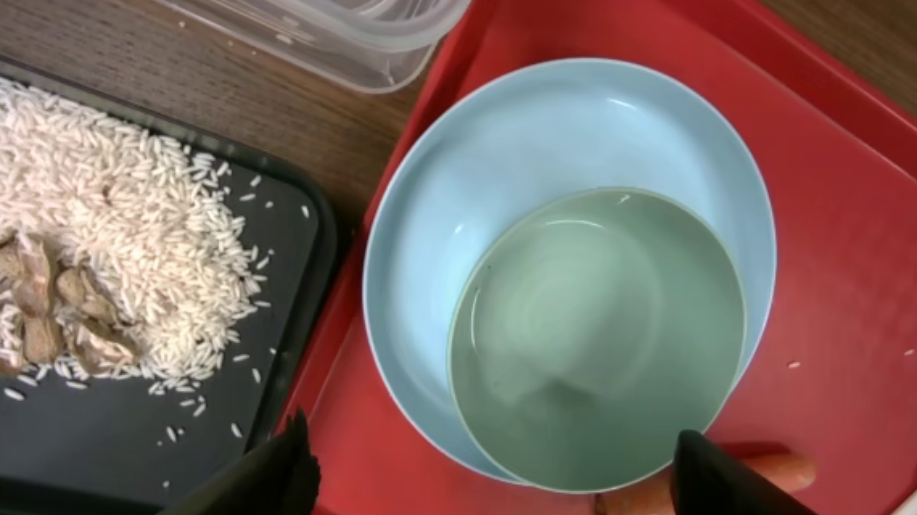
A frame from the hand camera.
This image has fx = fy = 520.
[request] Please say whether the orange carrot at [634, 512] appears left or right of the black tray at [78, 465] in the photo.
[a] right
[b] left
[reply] [a] right
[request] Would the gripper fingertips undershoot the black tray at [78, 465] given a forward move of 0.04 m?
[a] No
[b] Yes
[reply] [b] Yes
